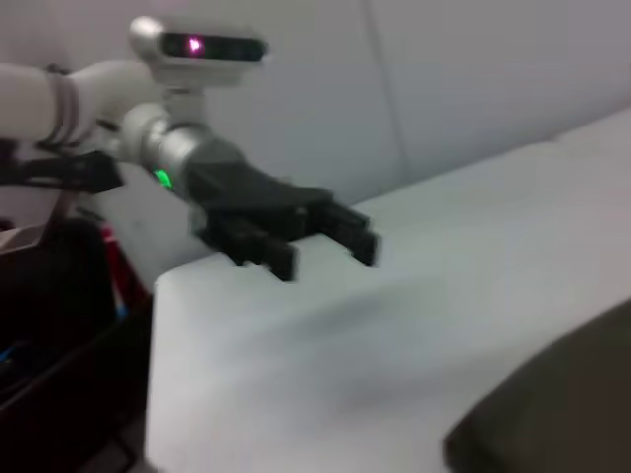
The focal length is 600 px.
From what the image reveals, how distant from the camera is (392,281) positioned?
0.610 m

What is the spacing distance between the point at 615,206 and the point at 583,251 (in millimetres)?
102

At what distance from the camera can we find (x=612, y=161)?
2.448 ft

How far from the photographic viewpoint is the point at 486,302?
52.4 cm

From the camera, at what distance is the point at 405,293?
580mm

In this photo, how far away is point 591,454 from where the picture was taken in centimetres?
32.8

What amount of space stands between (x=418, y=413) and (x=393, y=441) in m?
0.030

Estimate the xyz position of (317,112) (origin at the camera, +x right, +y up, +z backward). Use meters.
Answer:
(-0.005, 0.193, -0.910)

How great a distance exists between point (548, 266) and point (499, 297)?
0.209ft

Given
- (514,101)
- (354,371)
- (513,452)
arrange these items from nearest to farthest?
(513,452) < (354,371) < (514,101)

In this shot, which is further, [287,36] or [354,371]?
[287,36]

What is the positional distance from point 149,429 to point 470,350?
26.7cm

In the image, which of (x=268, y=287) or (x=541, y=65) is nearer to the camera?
(x=268, y=287)

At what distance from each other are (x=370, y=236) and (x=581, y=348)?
16.2cm

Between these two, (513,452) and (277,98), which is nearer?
(513,452)

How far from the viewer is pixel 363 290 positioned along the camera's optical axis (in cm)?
61.0

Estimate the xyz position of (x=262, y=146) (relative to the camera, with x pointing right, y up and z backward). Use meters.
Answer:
(-0.089, 0.142, -0.915)

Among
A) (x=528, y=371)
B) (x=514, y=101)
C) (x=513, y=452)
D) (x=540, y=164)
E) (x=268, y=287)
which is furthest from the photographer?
(x=514, y=101)

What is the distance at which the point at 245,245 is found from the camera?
1.268 ft

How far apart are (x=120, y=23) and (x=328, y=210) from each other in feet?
1.797

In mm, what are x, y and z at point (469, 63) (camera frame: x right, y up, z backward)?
(226, 268, -915)

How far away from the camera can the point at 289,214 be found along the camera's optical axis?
410 mm

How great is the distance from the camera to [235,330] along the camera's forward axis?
0.609 m
